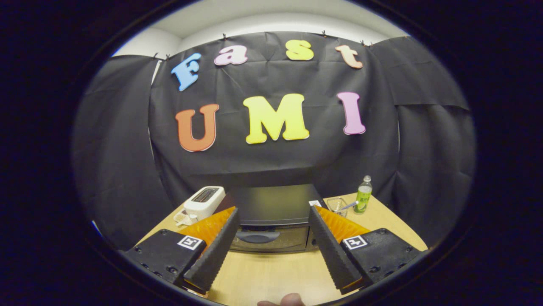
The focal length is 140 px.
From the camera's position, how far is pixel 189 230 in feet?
0.250

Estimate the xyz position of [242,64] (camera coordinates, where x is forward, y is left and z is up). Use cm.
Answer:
(66.2, 21.3, 65.8)

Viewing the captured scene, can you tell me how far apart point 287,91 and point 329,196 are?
76.1cm

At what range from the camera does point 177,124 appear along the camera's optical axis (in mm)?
674

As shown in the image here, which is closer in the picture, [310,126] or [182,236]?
[182,236]

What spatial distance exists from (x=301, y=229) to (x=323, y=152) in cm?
52.7

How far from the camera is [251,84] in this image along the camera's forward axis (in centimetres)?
69.0

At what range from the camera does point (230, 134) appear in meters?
0.706

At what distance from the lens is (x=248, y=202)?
15.02 inches

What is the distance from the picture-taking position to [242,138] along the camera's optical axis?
71.1cm

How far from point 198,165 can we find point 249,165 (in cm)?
30.6

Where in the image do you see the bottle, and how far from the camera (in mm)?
(363, 196), 430 mm

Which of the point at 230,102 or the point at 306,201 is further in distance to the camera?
the point at 230,102

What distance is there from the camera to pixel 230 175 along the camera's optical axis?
704 mm

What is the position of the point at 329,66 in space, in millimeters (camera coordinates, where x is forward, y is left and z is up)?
(666, -362, 683)

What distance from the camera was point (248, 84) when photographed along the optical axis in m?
0.690

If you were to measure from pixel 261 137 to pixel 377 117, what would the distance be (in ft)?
2.573

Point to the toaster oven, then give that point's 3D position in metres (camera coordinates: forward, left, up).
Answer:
[271,221], at (0.289, 0.009, -0.180)

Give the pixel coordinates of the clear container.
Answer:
(337,206)

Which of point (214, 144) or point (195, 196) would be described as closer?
point (195, 196)
